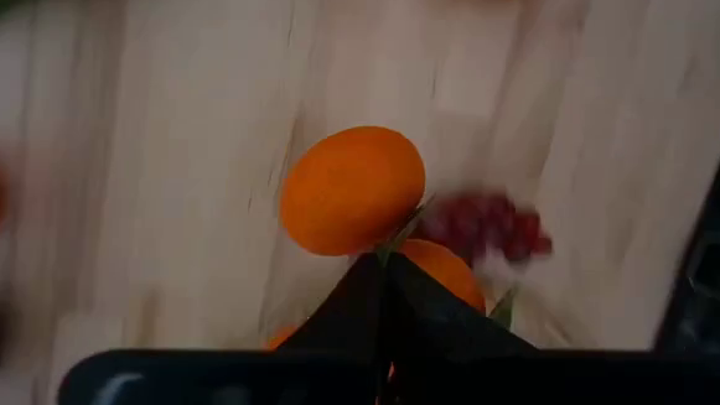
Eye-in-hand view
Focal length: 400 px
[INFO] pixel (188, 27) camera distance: 24.3cm
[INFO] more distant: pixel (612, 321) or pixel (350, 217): pixel (612, 321)
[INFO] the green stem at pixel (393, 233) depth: 11.3cm
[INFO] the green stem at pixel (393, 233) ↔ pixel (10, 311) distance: 28.6cm
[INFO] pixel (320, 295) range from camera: 29.0cm
